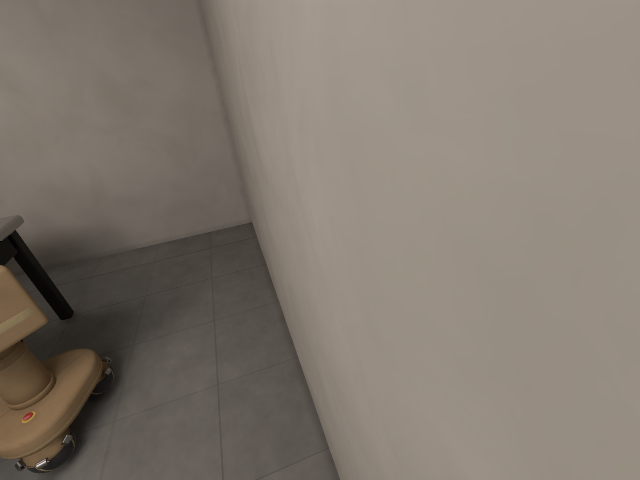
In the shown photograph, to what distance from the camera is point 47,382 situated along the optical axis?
134.3 centimetres

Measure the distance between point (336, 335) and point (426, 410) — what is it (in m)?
0.313

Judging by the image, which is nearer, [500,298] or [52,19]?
[500,298]

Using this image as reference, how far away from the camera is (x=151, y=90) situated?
2391mm

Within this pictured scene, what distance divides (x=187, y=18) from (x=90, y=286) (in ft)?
7.437

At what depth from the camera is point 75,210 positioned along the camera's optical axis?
8.560 ft

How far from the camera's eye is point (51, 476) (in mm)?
1287

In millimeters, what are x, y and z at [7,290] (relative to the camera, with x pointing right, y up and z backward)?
(-1142, -185, -1084)

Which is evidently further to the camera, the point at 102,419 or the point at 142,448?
the point at 102,419

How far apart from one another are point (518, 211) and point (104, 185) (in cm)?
318.4

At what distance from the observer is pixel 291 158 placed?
1.929 ft

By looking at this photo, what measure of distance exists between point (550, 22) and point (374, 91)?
0.140 metres

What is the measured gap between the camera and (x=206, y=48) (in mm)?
2382

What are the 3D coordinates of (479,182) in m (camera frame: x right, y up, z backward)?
(0.086, 0.031, -0.161)

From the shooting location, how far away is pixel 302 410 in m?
1.434

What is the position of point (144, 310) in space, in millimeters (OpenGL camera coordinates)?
(-1272, -511, -2150)

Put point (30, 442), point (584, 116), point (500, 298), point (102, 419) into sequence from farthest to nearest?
1. point (102, 419)
2. point (30, 442)
3. point (500, 298)
4. point (584, 116)

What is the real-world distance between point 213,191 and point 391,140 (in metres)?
2.941

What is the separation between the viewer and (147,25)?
220.2 cm

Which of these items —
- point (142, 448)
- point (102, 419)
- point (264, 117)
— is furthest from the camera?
point (102, 419)

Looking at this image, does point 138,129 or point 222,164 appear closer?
point 138,129

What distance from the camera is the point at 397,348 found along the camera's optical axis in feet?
1.054

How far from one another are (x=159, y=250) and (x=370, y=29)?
10.165 ft
